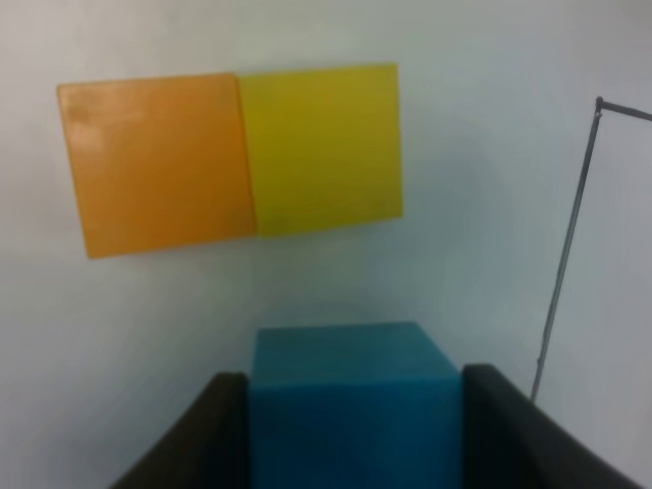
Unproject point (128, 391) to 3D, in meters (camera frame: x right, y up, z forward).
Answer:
(-0.034, -0.025, 0.108)

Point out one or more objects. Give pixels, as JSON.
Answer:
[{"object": "blue cube", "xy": [351, 402]}]

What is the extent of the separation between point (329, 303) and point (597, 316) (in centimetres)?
10.2

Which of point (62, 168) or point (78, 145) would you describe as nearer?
point (78, 145)

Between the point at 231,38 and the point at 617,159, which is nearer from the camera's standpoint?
the point at 231,38

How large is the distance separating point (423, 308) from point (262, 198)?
82mm

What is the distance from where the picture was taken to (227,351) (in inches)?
7.71

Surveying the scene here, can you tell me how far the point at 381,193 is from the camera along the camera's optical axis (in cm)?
16.2

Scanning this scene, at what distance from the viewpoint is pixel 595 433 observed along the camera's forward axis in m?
0.10

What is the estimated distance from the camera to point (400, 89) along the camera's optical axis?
0.644ft

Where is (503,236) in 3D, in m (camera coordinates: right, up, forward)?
(0.061, 0.003, 0.215)

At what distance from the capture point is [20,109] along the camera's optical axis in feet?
0.56

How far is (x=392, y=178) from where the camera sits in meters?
0.16

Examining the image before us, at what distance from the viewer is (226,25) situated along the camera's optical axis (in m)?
0.18

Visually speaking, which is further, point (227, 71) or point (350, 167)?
point (227, 71)

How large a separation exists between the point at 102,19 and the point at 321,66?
6.2cm

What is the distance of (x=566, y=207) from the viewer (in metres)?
0.22

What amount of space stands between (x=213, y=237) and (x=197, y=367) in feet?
0.18
